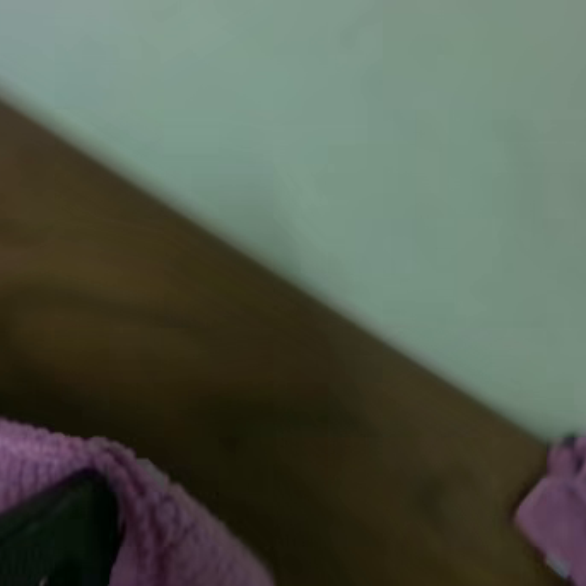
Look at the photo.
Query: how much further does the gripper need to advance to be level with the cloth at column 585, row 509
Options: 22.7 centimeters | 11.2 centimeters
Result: 22.7 centimeters
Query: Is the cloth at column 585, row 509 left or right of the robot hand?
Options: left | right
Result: right
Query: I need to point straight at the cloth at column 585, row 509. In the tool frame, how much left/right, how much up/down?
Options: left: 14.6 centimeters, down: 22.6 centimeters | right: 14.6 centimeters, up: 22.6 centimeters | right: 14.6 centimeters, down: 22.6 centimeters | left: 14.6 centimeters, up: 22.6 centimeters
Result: right: 14.6 centimeters, down: 22.6 centimeters
